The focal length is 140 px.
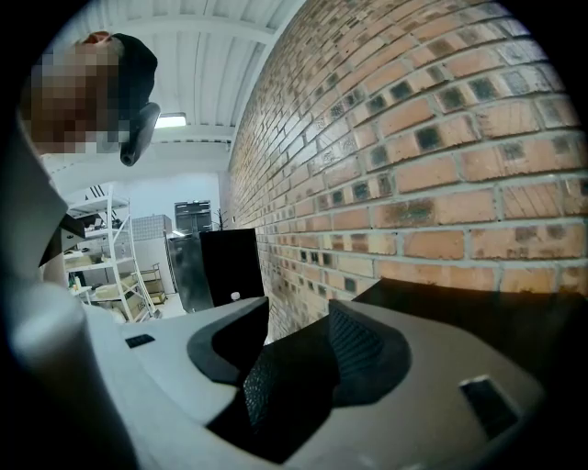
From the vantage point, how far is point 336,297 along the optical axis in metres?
0.41

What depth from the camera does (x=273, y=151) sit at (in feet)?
2.18

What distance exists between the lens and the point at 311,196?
17.92 inches

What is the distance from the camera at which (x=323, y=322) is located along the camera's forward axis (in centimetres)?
15.6

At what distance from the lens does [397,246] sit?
0.24 metres

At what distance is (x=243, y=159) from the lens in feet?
4.06

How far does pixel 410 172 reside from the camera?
20.0 centimetres

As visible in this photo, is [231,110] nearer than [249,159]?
No

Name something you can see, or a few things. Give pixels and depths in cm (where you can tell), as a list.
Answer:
- wall (414,138)
- black cabinet (230,261): 65.6 cm

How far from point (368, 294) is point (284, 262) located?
21.23 inches

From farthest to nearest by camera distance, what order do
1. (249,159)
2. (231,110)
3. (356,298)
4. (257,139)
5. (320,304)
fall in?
(231,110), (249,159), (257,139), (320,304), (356,298)

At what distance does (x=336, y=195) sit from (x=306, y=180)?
0.15 metres

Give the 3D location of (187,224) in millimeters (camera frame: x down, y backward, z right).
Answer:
(-178, -3088, -2810)

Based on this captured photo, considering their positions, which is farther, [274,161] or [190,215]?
[190,215]

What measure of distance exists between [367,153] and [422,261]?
0.825 feet

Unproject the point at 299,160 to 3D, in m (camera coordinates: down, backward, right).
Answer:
(-0.270, -0.489, 0.015)

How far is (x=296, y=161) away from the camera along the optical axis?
19.90 inches

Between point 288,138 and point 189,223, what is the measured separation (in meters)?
3.77
